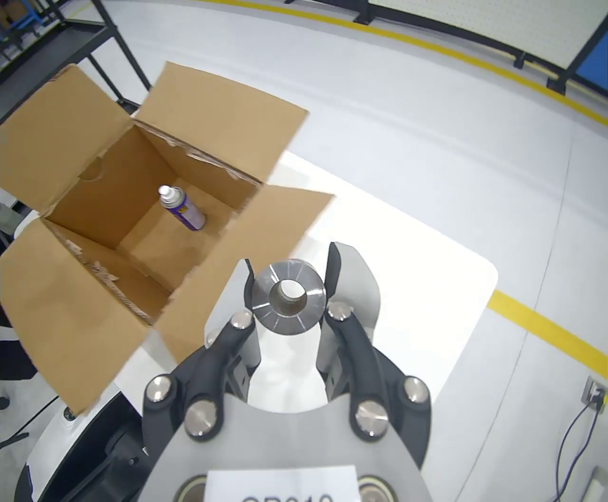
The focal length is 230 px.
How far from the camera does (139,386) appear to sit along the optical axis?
1.276 ft

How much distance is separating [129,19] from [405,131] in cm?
298.5

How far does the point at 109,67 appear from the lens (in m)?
1.664

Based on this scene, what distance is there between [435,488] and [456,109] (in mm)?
1862

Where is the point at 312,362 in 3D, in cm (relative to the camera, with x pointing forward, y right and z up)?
(37.7, 2.2, -19.1)

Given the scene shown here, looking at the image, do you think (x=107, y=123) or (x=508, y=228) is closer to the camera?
(x=107, y=123)

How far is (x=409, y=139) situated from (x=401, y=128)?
0.098 metres

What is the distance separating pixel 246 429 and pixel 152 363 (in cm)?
45.3

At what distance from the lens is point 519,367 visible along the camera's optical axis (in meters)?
0.829

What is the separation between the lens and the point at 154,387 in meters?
0.071

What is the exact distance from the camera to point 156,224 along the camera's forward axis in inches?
19.67

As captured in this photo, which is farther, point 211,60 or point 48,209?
point 211,60

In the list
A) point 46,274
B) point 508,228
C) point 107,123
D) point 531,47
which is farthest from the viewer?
point 531,47

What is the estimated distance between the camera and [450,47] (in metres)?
1.597

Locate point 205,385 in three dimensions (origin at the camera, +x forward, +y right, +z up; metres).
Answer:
(0.066, -0.027, -0.040)

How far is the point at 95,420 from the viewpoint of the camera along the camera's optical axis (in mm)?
589

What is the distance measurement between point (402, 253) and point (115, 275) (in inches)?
18.94

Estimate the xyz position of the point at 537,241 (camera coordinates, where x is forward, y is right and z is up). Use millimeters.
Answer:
(1000, 1107, 26)

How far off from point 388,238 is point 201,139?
0.370 m

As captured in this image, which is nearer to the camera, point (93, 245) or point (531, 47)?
point (93, 245)

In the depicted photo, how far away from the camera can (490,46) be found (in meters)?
1.465

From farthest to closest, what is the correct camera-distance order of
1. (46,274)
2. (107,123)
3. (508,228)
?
(508,228)
(107,123)
(46,274)

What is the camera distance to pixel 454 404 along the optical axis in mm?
808
